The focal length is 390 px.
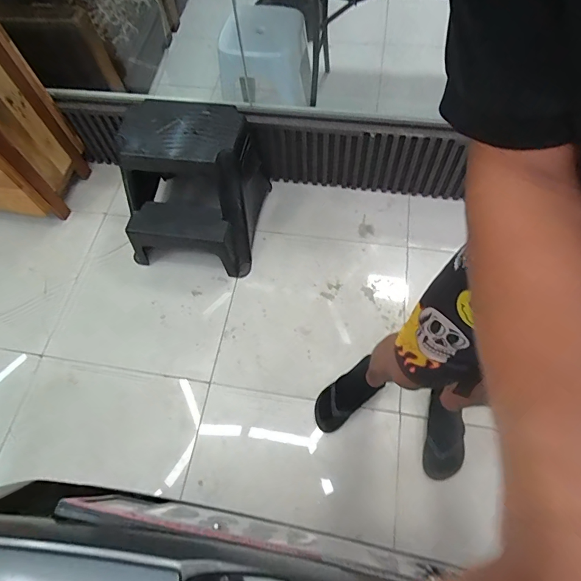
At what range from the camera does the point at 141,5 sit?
5.754ft

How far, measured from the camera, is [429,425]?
116.6 centimetres

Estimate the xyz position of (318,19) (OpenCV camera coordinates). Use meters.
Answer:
(0.105, -1.008, 1.457)

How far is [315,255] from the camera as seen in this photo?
1459 millimetres

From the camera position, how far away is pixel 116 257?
149.0cm

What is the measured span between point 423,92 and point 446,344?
2000 millimetres

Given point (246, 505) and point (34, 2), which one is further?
point (34, 2)

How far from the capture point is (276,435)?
1174 mm

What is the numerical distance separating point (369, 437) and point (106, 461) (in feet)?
2.546

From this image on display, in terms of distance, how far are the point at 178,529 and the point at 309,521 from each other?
0.792m

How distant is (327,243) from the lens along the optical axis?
1.487 metres

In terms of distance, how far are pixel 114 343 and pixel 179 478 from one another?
495 millimetres

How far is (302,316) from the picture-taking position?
1.359 meters

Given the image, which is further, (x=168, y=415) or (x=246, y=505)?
(x=168, y=415)

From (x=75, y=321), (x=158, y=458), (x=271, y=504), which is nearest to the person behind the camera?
(x=271, y=504)

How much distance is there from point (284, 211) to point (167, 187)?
496 millimetres

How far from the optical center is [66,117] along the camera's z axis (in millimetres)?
1481

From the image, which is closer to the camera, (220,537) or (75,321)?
(220,537)

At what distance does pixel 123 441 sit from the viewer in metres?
1.182

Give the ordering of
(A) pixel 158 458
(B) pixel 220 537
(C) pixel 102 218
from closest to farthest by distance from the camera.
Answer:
(B) pixel 220 537, (A) pixel 158 458, (C) pixel 102 218

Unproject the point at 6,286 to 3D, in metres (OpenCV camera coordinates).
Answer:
(-1.042, -0.015, 1.435)

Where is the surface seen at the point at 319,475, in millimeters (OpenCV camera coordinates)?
(82, 525, 1112)

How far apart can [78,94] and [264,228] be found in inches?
32.83
